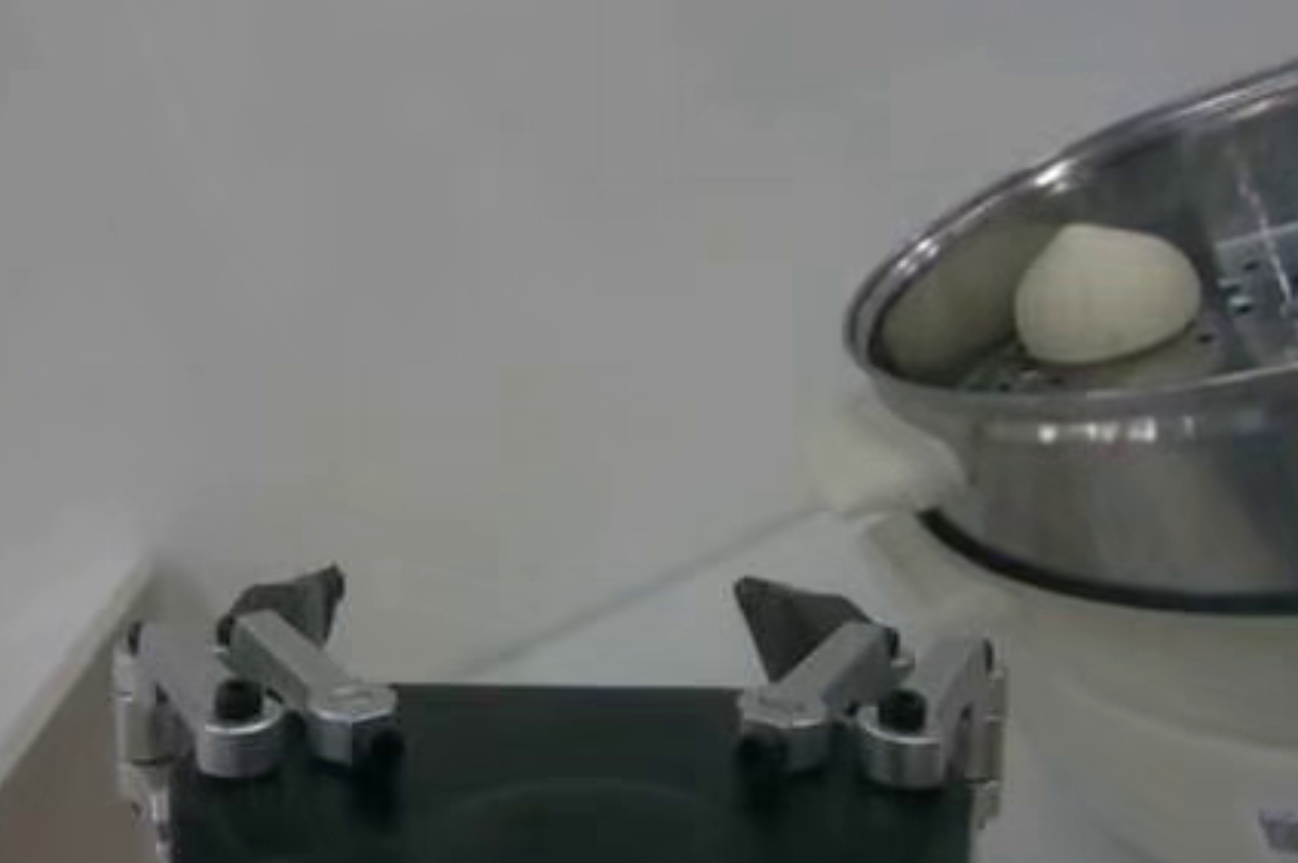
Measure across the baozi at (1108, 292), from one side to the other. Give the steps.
Physical size ≈ 6.1 cm
Edges: (1098, 365), (1117, 232)
Size in the image = √((1117 − 1098)² + (365 − 232)²) = 134 px
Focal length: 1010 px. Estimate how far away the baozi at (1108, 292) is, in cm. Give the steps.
Depth = focal length × physical size / size in the image = 1010 × 6.1 / 134 = 46.0 cm
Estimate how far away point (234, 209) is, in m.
0.70
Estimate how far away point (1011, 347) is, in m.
0.49
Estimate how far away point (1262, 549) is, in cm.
27.9
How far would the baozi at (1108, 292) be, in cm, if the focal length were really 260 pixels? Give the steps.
Depth = focal length × physical size / size in the image = 260 × 6.1 / 134 = 11.8 cm
